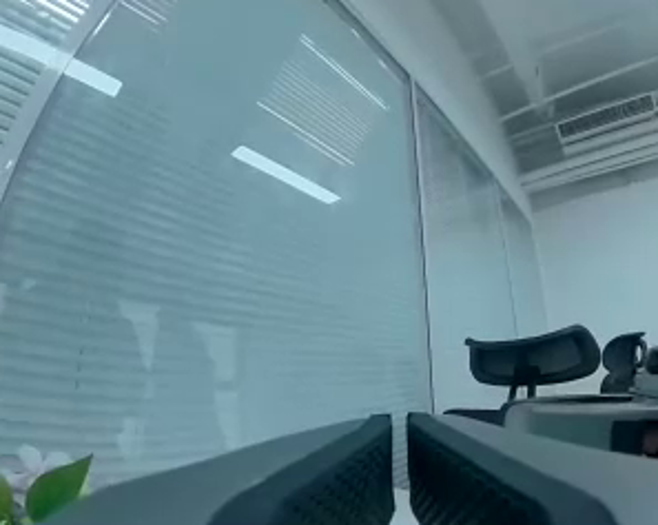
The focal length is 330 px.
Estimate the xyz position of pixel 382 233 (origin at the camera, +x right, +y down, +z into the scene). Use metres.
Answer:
(0.158, -0.086, 0.986)

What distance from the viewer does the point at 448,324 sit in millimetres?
1164

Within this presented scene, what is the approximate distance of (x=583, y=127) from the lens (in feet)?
6.940

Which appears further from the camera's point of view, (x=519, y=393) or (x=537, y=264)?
(x=537, y=264)

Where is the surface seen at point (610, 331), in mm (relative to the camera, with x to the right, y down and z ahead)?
(2317, 624, 2174)

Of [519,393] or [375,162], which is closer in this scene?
[519,393]

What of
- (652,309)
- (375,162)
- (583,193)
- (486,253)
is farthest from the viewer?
(583,193)

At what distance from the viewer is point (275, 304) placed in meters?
0.690

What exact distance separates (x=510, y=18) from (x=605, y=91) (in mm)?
1255

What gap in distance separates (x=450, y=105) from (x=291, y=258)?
1.464 m

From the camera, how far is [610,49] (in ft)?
5.760

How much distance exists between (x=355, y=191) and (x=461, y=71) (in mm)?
1714

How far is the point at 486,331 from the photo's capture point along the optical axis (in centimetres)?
142.4

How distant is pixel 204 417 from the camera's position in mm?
543

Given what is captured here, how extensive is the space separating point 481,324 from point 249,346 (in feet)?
3.766

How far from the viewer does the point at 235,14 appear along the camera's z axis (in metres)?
0.706

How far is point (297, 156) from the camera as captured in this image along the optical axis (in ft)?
2.610

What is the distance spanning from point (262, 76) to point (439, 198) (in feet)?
2.848

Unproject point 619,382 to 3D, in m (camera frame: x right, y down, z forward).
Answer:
(1.131, 0.509, 0.995)

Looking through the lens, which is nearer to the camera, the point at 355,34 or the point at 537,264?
the point at 355,34

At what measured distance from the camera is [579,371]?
634 millimetres

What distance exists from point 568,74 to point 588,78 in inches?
8.06

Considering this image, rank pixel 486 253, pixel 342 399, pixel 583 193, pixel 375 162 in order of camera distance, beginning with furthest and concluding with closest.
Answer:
pixel 583 193 → pixel 486 253 → pixel 375 162 → pixel 342 399
